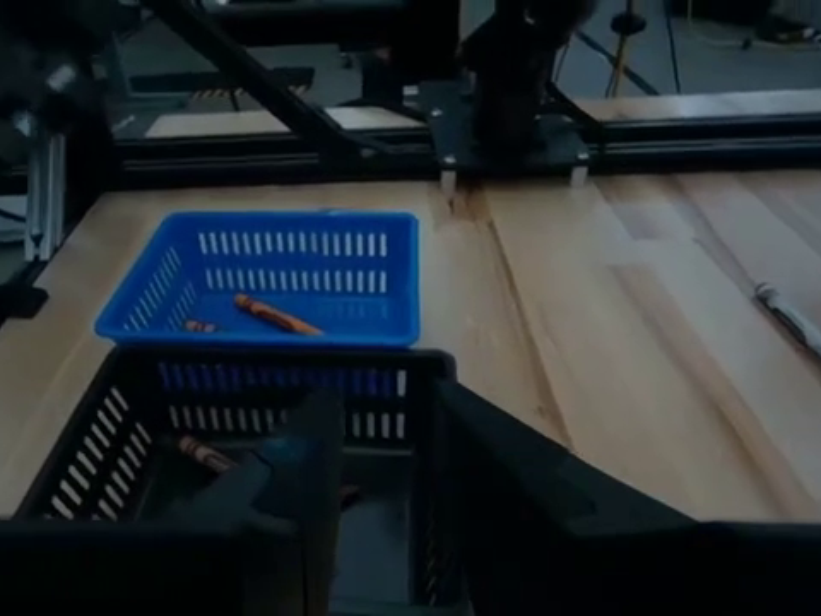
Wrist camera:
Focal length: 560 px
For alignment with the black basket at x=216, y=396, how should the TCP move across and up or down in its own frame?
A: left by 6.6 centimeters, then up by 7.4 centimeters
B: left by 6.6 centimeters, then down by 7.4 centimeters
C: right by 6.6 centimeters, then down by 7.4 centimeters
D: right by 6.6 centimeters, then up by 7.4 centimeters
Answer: B: left by 6.6 centimeters, then down by 7.4 centimeters
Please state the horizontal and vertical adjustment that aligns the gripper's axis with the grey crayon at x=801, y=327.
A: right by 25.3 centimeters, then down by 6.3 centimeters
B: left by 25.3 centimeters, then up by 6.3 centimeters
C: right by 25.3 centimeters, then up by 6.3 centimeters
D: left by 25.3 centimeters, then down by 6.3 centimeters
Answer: A: right by 25.3 centimeters, then down by 6.3 centimeters
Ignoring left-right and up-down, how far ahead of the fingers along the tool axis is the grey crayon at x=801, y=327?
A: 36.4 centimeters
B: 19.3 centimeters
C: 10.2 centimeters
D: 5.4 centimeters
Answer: B: 19.3 centimeters
